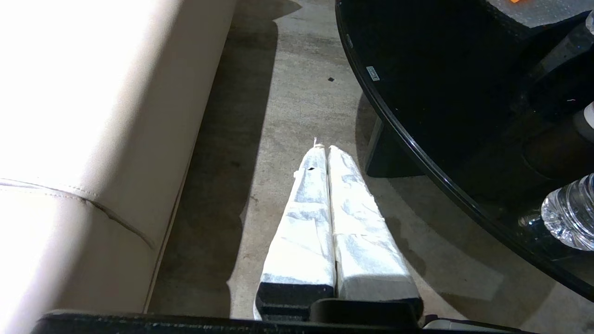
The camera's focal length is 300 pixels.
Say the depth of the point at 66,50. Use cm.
35.7
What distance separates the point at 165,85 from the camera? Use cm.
42.4
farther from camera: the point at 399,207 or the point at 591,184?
point at 399,207
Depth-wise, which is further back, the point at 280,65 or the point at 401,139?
point at 280,65
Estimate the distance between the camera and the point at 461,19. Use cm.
47.2
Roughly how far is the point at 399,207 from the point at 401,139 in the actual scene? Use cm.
47.0
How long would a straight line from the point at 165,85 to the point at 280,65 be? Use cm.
61.1
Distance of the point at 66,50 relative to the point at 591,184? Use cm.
56.9
